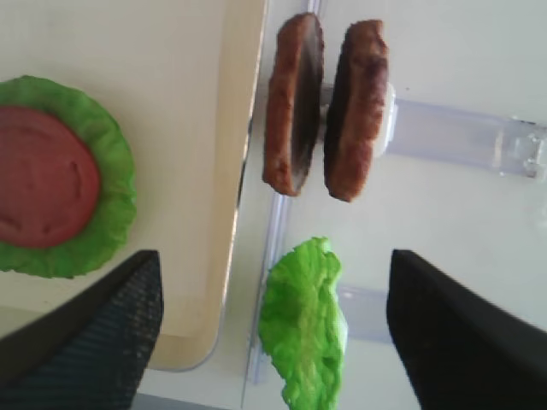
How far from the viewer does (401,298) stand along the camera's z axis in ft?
0.364

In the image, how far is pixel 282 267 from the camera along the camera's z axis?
26.9cm

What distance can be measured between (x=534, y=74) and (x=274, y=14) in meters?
0.164

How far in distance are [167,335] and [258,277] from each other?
0.075 m

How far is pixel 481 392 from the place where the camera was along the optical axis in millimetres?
73

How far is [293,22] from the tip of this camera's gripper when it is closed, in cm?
11.9

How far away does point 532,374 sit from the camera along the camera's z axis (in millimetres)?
61

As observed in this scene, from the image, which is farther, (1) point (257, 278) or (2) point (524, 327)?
(1) point (257, 278)

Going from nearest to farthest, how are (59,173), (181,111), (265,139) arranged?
(265,139), (59,173), (181,111)

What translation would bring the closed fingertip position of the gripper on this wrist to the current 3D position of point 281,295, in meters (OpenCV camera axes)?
(0.004, 0.042, 0.148)

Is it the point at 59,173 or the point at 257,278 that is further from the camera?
the point at 257,278

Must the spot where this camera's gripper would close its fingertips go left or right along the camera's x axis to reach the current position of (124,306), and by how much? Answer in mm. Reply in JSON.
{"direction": "left", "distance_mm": 34}

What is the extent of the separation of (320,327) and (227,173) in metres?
0.112

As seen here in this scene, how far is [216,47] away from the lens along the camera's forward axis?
0.260m

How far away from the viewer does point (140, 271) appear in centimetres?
10.3

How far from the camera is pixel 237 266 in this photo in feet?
0.931

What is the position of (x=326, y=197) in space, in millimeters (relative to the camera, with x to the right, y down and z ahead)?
(33, 4, 275)

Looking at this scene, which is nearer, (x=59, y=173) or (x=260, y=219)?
(x=59, y=173)

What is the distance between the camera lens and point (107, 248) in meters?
0.256

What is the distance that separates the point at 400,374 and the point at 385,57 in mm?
220

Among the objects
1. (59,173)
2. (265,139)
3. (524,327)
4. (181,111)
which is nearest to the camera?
(524,327)

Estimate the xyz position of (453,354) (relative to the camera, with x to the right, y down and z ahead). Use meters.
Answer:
(0.035, 0.033, 0.084)

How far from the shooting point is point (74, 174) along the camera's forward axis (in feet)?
0.798

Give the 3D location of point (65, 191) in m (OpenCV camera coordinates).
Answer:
(-0.123, 0.000, 0.245)

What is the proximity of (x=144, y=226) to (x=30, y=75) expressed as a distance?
111 millimetres

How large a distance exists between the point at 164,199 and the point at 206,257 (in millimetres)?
48

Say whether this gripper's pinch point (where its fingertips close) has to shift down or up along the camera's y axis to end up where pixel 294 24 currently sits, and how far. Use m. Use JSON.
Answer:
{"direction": "up", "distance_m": 0.099}
